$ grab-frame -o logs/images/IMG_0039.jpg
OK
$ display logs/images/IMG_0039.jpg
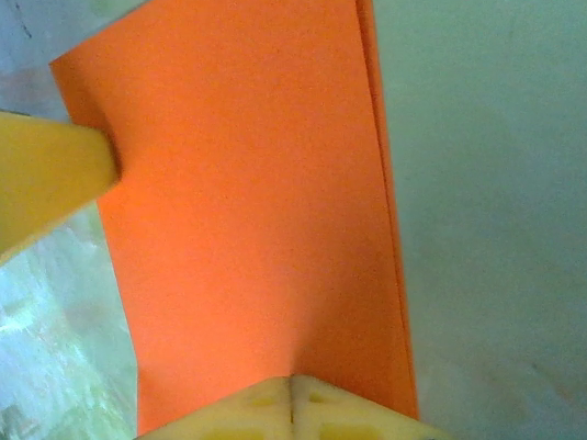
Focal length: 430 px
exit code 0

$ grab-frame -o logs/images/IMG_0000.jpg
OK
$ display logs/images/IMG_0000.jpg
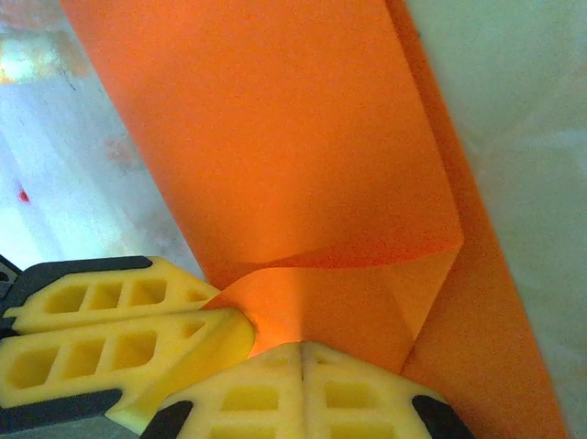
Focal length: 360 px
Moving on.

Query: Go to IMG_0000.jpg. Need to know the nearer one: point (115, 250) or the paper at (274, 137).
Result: The paper at (274, 137).
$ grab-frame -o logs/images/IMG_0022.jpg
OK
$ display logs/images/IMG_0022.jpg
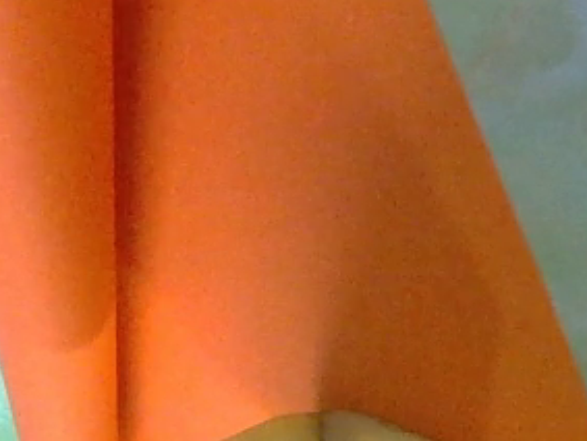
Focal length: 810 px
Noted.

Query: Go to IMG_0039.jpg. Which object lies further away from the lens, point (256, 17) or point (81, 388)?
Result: Point (81, 388).
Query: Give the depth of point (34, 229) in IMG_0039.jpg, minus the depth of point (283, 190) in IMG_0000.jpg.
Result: 2.0 cm.
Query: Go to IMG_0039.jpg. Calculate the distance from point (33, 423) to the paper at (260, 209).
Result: Roughly 29.5 cm.
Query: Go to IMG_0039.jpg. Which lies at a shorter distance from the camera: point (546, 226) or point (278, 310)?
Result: Point (546, 226).
